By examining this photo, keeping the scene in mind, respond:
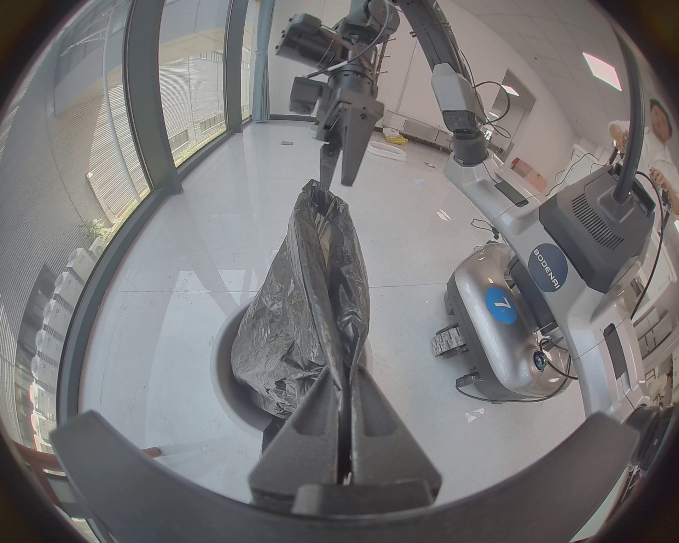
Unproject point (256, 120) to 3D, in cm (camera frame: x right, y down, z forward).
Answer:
(-121.1, -218.1, 205.9)

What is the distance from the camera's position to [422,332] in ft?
1.850

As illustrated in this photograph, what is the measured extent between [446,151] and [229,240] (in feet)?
12.970

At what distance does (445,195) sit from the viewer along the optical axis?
1357 millimetres

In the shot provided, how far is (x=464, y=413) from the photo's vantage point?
1.300ft

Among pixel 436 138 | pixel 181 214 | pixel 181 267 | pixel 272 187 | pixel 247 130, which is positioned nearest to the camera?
pixel 181 267

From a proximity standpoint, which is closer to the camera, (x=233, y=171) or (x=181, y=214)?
(x=181, y=214)

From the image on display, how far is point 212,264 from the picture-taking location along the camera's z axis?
0.595 meters

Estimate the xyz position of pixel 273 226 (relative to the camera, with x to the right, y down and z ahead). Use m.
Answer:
(-0.293, -0.193, 0.772)

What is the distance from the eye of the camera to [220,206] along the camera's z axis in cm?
81.3

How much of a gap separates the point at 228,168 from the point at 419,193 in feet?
4.658

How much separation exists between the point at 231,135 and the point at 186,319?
2.099 meters

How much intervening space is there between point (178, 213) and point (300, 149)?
3.927 ft

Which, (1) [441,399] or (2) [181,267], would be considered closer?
(1) [441,399]

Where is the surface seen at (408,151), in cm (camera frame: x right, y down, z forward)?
(94.1, -162.4, 215.6)

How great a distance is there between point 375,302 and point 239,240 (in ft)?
1.911

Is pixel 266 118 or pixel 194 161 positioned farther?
pixel 266 118

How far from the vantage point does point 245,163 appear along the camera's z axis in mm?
1167

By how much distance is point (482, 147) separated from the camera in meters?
0.312

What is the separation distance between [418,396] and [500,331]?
0.925ft

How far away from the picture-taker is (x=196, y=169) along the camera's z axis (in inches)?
41.70

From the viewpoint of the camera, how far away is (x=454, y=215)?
1.153m

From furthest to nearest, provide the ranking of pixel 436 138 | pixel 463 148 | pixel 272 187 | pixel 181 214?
pixel 436 138, pixel 272 187, pixel 181 214, pixel 463 148
